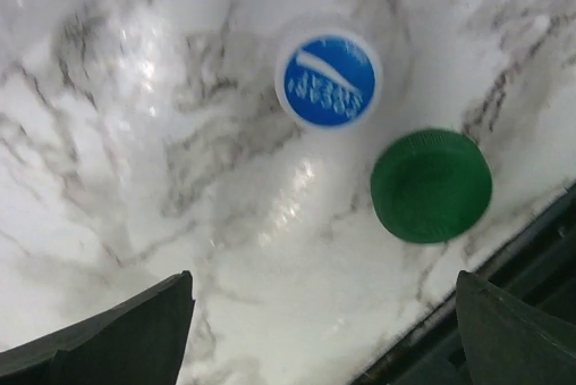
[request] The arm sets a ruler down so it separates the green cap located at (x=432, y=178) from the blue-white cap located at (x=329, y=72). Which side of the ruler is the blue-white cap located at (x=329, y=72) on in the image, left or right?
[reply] Left.
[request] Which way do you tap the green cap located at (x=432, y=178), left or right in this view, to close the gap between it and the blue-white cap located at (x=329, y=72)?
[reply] Left.
